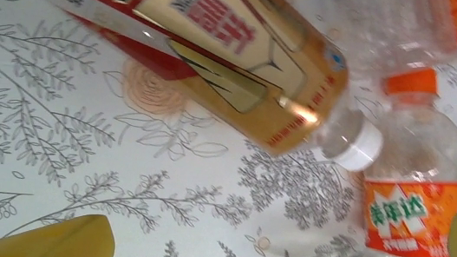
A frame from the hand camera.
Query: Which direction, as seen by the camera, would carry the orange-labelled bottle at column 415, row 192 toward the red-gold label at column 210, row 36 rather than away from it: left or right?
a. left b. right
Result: a
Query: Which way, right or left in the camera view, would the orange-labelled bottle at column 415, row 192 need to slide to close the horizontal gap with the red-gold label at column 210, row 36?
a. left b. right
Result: a
